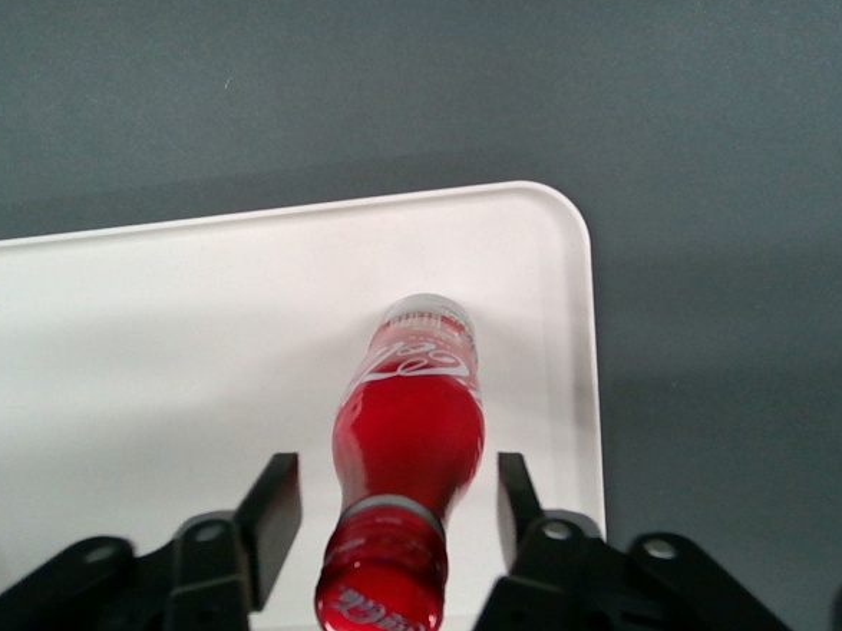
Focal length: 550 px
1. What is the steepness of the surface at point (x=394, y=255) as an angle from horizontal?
about 0°
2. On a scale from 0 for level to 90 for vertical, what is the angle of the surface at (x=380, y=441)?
about 70°
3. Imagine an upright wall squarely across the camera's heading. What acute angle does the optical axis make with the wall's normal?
about 76°
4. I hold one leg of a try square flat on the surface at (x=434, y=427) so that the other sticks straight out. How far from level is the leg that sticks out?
about 23°
